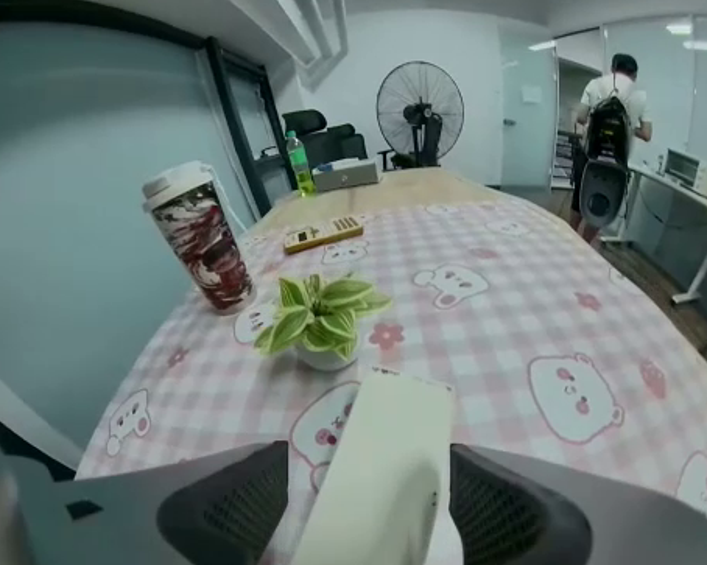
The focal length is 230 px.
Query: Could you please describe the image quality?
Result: Slightly soft, with wide-angle distortion
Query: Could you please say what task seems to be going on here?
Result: The gripper seems to be picking up or holding a pale oblong object over a table.
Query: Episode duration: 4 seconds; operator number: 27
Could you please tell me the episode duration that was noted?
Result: The noted episode duration is 4 seconds.
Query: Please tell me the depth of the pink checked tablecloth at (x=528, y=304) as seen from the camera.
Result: About 224 millimetres
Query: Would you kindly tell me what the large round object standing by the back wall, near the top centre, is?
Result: A black fan
